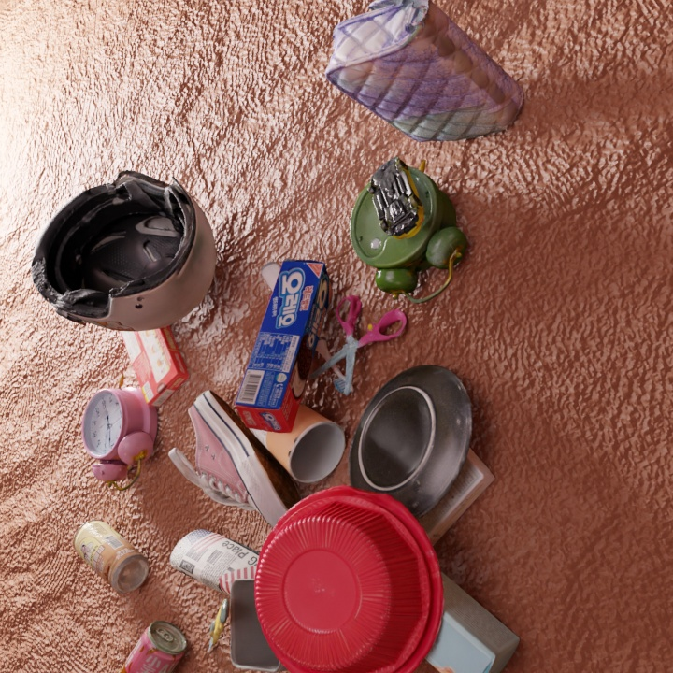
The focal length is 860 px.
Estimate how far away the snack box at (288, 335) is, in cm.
98.4
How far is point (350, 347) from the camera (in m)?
0.979
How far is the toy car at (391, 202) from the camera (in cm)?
91.2
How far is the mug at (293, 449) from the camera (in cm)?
100.7
